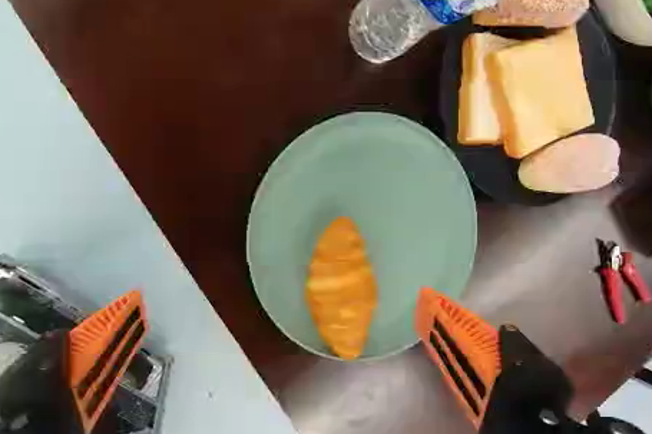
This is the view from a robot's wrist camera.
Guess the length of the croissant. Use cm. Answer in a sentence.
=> Measured along its longest side, the croissant is about 14.0 cm.
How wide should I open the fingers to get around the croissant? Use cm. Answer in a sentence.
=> In reality, the croissant is 6.8 cm wide.
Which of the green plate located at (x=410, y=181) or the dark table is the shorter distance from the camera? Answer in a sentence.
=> Comparing how far the green plate located at (x=410, y=181) and the dark table are from the camera, the nearer is the dark table.
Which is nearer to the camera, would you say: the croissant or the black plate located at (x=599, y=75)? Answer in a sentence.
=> In this photo, of the croissant and the black plate located at (x=599, y=75), the one closer to the camera is the croissant.
